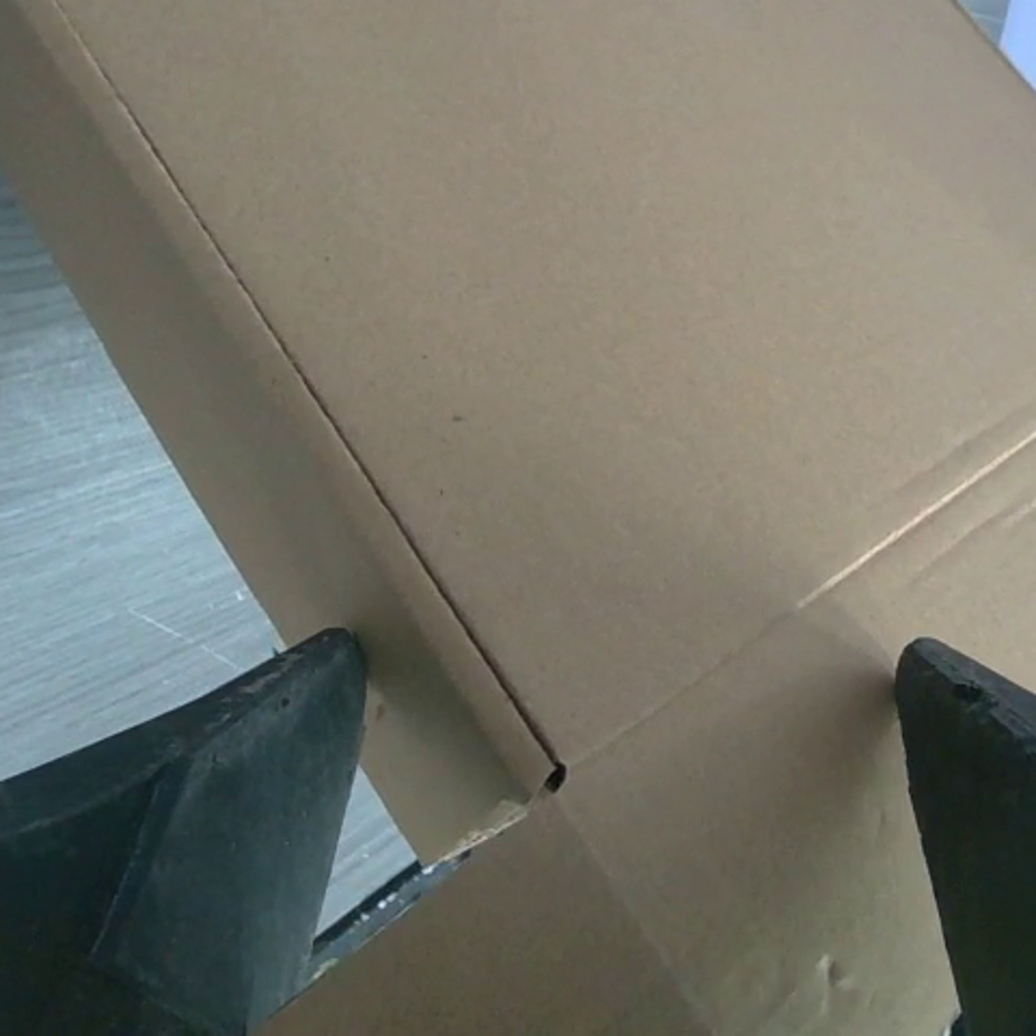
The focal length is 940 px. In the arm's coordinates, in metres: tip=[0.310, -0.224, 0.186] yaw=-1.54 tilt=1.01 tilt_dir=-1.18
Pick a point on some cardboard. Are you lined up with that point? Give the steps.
Cardboard: pixel (680, 365)
Where the gripper would land, going straight down: (629, 635)
Gap right in the image ≈ 0.034 m
Gap up in the image ≈ 0.031 m
Image right, in the arm's axes = (cos(yaw), sin(yaw)) = (cos(-1.54), sin(-1.54)) = (0.031, -1.000)
Image up, in the arm's axes = (-sin(yaw), cos(yaw)) = (1.000, 0.031)
Move = gap right * image right + gap up * image up = 0.034 * (0.031, -1.000) + 0.031 * (1.000, 0.031) = (0.032, -0.033) m
Target = tip + move = (0.310, -0.224) + (0.032, -0.033) = (0.342, -0.257) m
Length of the move = sqrt(0.032^2 + (-0.033)^2) = 0.046 m
Lined up (within 0.02 m)? 0.046 >= 0.02, so no
